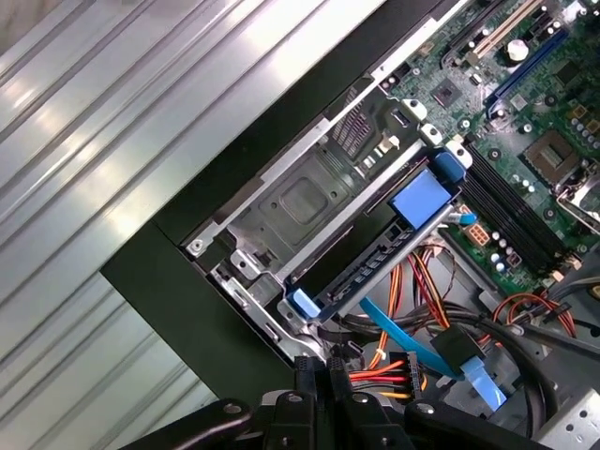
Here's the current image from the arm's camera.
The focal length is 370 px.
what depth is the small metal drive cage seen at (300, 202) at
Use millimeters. 351 millimeters.
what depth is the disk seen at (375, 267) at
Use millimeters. 205 millimeters.
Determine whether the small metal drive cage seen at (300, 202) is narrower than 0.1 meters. Yes.
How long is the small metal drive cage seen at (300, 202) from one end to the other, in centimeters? 13.7 centimeters.
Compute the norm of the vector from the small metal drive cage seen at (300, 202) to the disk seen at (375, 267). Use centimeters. 15.8 centimeters.
